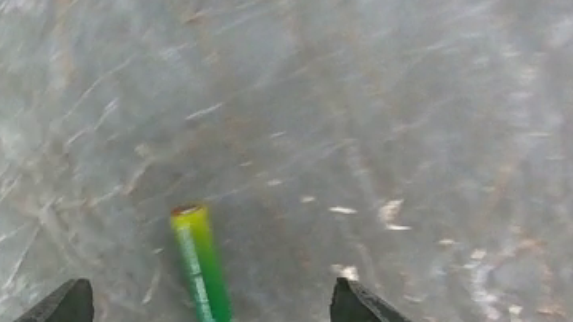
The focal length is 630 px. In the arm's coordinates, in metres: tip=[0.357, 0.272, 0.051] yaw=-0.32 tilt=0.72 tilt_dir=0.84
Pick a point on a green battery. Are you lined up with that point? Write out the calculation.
Green battery: at (192, 225)
Spot straight below the gripper: (169, 254)
Error right in the image ≈ 0.005 m
Error up in the image ≈ 0.009 m
Image right, in the arm's axes = (cos(yaw), sin(yaw)) = (cos(-0.32), sin(-0.32)) = (0.949, -0.315)
Image up, in the arm's axes = (-sin(yaw), cos(yaw)) = (0.315, 0.949)
Move = error right * image right + error up * image up = 0.005 * (0.949, -0.315) + 0.009 * (0.315, 0.949) = (0.008, 0.007) m
Target = tip + move = (0.357, 0.272) + (0.008, 0.007) = (0.365, 0.279) m
Distance to move = sqrt(0.008^2 + 0.007^2) = 0.011 m
Lined up (within 0.02 m)? 0.011 < 0.02, so yes
